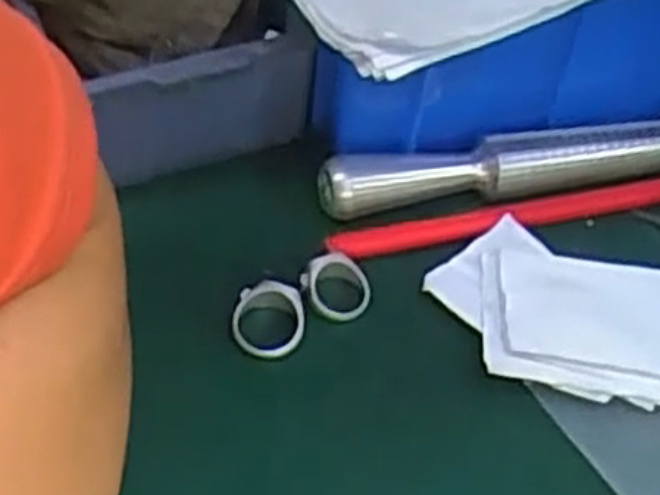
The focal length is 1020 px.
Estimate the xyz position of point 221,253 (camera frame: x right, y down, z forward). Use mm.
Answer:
(-38, 2, 354)

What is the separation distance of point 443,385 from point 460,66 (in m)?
0.111

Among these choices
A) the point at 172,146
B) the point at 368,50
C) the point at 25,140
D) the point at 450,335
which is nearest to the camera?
the point at 25,140

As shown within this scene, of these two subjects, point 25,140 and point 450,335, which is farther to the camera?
point 450,335

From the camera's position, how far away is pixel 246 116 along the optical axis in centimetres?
36.5

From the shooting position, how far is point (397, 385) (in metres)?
0.324

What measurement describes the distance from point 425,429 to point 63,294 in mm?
126

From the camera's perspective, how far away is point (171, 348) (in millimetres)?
328

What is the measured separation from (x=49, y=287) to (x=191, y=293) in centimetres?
10.6

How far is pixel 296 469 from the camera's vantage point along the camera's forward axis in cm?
30.6

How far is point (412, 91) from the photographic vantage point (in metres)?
0.371

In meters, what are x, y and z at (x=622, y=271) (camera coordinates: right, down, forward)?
(0.099, 0.009, 0.355)

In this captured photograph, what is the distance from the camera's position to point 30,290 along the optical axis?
0.762ft

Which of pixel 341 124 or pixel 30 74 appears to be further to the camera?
pixel 341 124

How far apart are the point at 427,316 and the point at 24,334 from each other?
14.9 centimetres

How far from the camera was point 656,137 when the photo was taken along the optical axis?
39.2 cm

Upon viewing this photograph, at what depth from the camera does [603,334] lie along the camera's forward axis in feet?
1.072

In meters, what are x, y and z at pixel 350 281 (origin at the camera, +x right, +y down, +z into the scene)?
(0.007, 0.012, 0.344)

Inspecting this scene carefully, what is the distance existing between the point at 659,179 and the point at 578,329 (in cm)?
9.0

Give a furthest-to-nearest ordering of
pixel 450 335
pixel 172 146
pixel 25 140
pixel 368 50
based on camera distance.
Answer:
pixel 172 146, pixel 450 335, pixel 368 50, pixel 25 140

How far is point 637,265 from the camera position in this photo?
358mm

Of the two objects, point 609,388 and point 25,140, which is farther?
point 609,388

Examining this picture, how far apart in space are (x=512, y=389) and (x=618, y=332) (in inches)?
1.63
